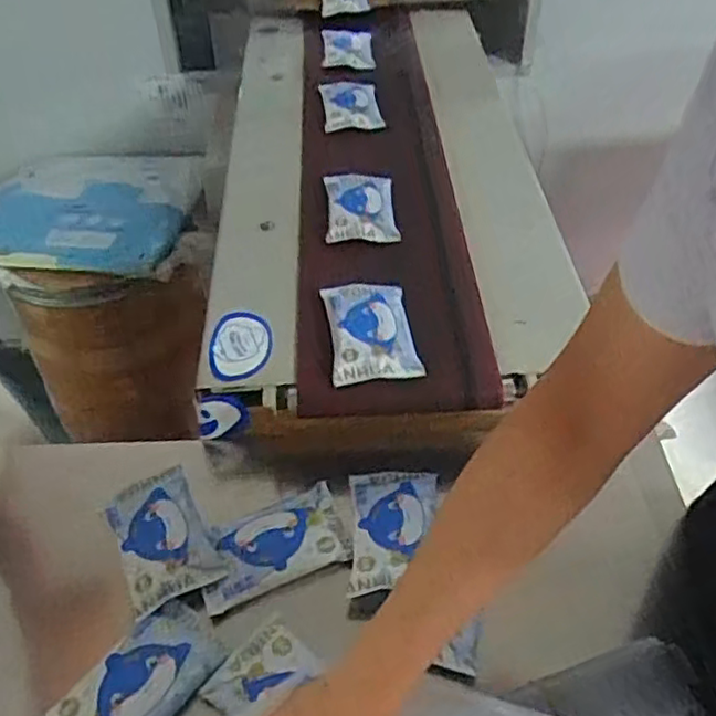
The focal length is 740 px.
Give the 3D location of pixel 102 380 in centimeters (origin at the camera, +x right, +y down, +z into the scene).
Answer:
(-48.1, 4.3, 139.5)

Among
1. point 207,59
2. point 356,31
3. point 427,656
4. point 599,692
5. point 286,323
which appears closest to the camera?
point 427,656

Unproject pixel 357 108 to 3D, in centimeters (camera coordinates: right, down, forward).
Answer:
(-0.1, -38.5, 114.8)

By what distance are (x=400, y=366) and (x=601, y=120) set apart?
130.2 cm

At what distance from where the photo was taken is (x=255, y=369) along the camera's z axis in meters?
0.758

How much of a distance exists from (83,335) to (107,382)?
12.1 centimetres

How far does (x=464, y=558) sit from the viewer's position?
1.436ft

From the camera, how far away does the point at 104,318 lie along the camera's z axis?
4.285 feet

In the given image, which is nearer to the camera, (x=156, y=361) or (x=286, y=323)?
(x=286, y=323)

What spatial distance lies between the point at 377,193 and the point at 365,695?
2.139 ft

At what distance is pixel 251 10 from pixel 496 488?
3.868ft

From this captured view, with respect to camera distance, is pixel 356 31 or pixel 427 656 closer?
pixel 427 656

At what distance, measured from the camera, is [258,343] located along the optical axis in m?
0.780

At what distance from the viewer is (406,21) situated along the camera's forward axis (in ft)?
4.779

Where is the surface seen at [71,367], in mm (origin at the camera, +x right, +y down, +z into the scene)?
(-527, 17, 1363)

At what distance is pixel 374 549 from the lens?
2.166ft

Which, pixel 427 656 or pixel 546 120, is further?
pixel 546 120

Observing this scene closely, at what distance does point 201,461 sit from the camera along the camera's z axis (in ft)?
2.658

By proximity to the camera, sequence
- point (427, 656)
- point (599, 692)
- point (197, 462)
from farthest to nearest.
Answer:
point (197, 462) > point (599, 692) > point (427, 656)

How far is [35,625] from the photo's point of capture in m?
0.936

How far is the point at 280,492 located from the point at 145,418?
75.7cm

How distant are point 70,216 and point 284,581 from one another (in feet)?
3.133

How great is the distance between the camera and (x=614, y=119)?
1787mm
